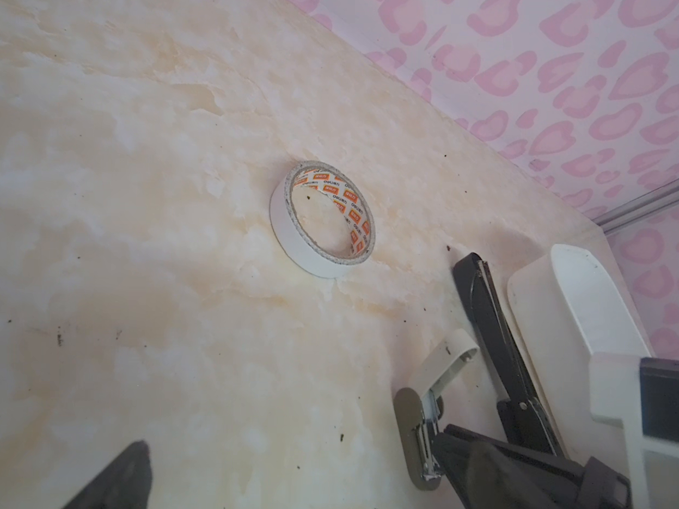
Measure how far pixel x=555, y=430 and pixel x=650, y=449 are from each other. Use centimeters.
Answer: 24.8 cm
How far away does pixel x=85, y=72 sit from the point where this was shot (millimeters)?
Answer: 238 mm
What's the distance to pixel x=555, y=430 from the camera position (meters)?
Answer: 0.403 m
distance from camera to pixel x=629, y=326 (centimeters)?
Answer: 48.2 cm
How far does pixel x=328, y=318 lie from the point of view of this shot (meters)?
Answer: 0.283 m
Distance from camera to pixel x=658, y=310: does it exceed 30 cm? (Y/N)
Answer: Y
